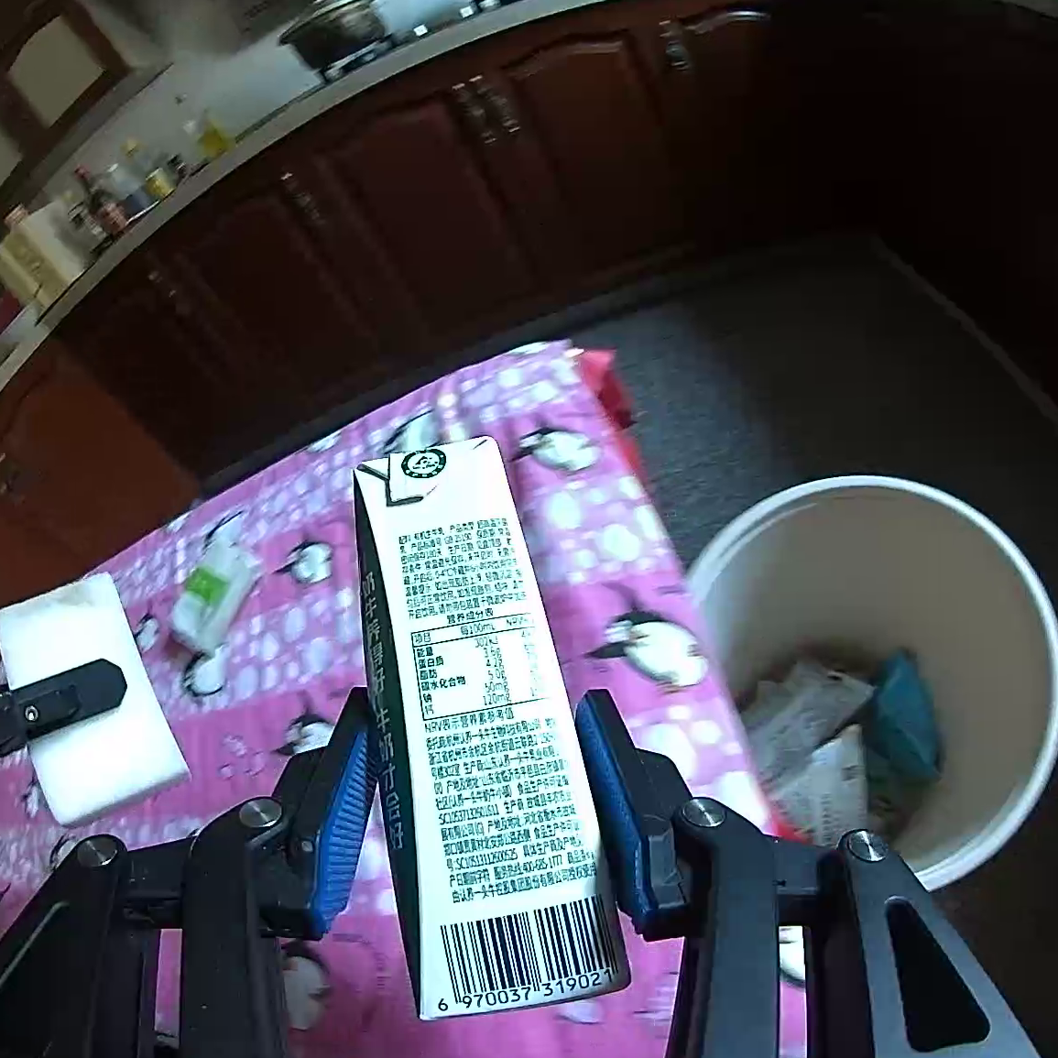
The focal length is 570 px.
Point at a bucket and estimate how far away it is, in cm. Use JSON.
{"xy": [868, 567], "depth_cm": 35.5}
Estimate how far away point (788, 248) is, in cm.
109.3
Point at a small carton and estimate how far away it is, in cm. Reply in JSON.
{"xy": [507, 914], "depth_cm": 8.0}
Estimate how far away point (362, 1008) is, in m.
0.155
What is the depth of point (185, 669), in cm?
38.6
